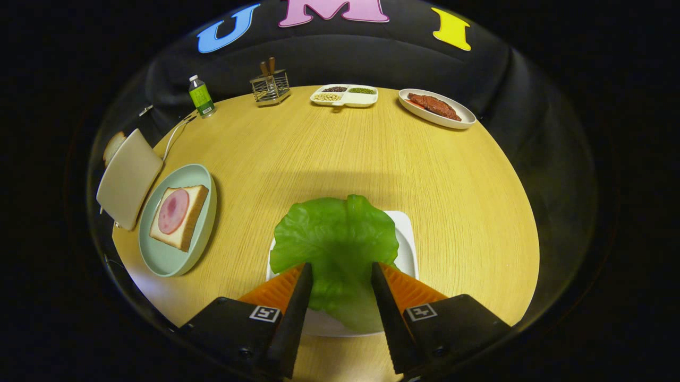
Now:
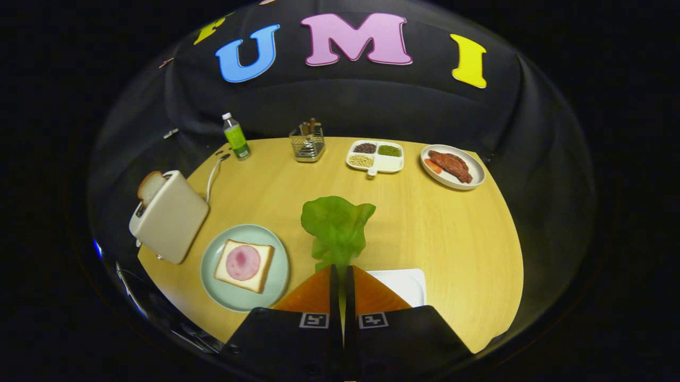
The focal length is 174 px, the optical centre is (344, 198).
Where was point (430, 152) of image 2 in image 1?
[409, 94]
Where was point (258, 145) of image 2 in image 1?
[226, 103]
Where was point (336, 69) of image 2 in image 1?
[309, 28]
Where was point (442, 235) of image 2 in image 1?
[431, 169]
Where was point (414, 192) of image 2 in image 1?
[391, 126]
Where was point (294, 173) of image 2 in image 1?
[252, 117]
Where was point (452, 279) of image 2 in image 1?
[454, 228]
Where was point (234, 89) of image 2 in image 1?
[207, 59]
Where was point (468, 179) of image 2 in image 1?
[456, 119]
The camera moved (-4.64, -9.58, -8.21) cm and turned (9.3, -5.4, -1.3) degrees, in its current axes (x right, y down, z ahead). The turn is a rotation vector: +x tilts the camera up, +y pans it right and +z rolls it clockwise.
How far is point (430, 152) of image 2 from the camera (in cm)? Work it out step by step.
Same point in image 1: (409, 94)
Lens distortion: too large to triangulate
Depth ≈ 48.0 cm
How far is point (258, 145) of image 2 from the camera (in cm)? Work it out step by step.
Same point in image 1: (226, 103)
Lens distortion: too large to triangulate
Depth ≈ 65.4 cm
